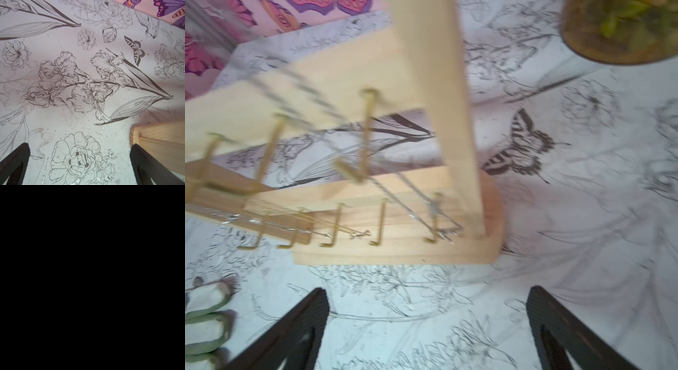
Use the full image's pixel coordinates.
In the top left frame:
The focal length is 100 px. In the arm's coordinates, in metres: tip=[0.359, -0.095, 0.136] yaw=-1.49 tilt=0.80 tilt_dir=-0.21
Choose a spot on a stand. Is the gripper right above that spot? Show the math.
Stand: pixel (177, 143)
Where the gripper would land: (63, 135)
Error right in the image ≈ 0.188 m
Error up in the image ≈ -0.012 m
Image right, in the arm's axes = (cos(yaw), sin(yaw)) = (cos(-1.49), sin(-1.49)) = (0.081, -0.997)
Image up, in the arm's axes = (-sin(yaw), cos(yaw)) = (0.997, 0.081)
Move = error right * image right + error up * image up = 0.188 * (0.081, -0.997) + (-0.012) * (0.997, 0.081) = (0.003, -0.188) m
Goal = tip + move = (0.359, -0.095) + (0.003, -0.188) = (0.362, -0.283) m
Distance to move = sqrt(0.003^2 + (-0.188)^2) = 0.188 m
Lined up (within 0.02 m)? 0.188 >= 0.02, so no
